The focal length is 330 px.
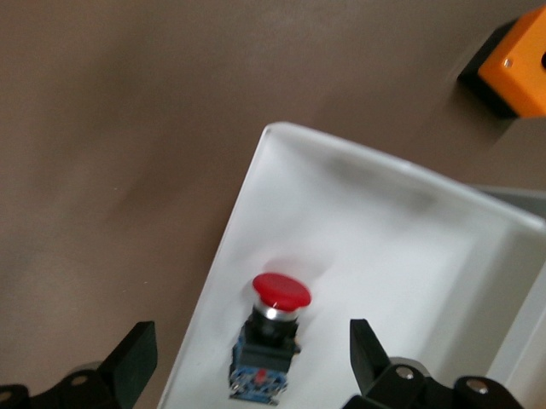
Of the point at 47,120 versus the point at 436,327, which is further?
the point at 47,120

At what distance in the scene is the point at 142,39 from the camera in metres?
0.33

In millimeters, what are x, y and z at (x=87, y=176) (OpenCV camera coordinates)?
(-197, -31, 345)

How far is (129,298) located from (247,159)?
0.21 meters

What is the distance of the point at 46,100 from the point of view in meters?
0.33

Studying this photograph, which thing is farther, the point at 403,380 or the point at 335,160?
the point at 335,160

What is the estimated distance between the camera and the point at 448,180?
1.282 feet

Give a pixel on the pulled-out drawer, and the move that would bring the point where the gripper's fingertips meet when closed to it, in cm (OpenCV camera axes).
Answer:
(374,256), offset (8.3, -2.3, 7.4)

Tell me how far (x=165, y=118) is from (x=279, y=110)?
0.396 ft

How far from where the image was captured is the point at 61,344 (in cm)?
37.3

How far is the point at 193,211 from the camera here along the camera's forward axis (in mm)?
364

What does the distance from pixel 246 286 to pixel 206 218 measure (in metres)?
0.16

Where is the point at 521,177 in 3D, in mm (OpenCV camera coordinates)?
(302, -35, 400)

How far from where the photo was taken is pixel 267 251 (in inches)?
8.79

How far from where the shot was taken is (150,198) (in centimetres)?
35.6

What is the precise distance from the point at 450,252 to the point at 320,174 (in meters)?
0.12

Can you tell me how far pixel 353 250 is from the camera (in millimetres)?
235

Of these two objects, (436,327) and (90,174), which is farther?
(90,174)
